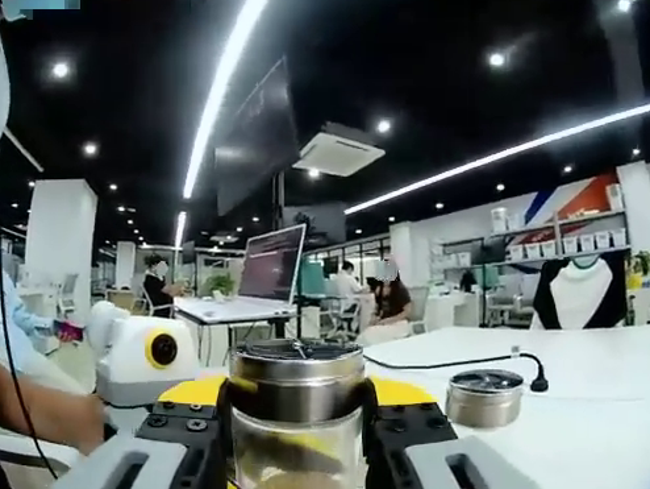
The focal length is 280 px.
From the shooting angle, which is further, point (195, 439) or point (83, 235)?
point (83, 235)

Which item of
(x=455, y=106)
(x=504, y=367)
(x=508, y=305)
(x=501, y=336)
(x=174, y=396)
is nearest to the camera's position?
(x=174, y=396)

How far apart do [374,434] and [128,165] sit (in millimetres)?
4610

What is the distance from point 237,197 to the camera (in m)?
0.93

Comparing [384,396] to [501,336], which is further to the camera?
[501,336]

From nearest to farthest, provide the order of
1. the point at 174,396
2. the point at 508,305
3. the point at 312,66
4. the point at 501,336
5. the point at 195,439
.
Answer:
the point at 195,439 < the point at 174,396 < the point at 501,336 < the point at 312,66 < the point at 508,305

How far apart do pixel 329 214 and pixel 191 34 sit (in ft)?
6.25

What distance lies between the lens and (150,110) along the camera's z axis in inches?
92.55

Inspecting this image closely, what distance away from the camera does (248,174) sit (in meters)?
0.86

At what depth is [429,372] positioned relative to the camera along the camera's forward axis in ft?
1.68

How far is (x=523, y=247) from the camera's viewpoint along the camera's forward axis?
153.70 inches

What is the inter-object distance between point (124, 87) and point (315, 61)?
190.3cm

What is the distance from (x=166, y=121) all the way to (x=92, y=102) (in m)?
0.97

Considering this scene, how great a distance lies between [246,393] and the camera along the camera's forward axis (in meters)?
0.08

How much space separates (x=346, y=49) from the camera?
196.7cm

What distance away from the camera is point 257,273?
0.90m

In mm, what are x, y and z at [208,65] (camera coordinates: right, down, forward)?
(-990, -1622, 1951)

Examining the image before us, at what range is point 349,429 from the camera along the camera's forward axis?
8.5 centimetres

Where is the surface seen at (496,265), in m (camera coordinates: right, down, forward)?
(2.256, 0.251, 3.136)

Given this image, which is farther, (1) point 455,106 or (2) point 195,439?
(1) point 455,106

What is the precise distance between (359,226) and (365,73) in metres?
3.59

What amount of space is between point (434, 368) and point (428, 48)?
8.170ft

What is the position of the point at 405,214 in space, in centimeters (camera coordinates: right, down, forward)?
(165.6, -62.0, 550.1)
